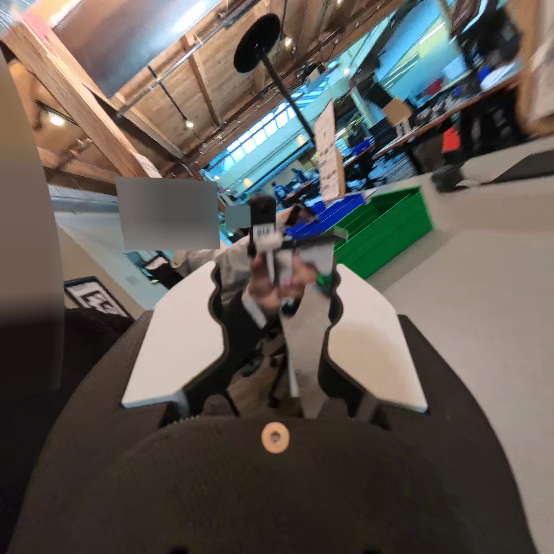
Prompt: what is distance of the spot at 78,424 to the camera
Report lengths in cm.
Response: 5.5 centimetres

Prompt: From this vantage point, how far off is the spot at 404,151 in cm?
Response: 277.0 centimetres

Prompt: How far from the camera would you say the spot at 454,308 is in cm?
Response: 31.7 centimetres

